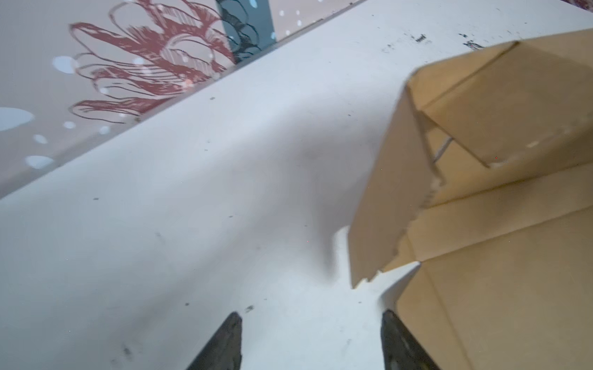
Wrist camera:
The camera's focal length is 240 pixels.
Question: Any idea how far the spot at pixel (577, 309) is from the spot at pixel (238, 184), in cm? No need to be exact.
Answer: Around 33cm

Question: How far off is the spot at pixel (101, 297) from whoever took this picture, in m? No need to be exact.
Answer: Around 0.22m

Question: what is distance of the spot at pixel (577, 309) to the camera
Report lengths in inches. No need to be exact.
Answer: Around 7in

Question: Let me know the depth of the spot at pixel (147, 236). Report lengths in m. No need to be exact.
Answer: Around 0.24m

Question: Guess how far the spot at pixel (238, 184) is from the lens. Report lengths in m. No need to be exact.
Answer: Around 0.27m

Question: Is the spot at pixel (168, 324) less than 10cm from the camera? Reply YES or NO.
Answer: NO

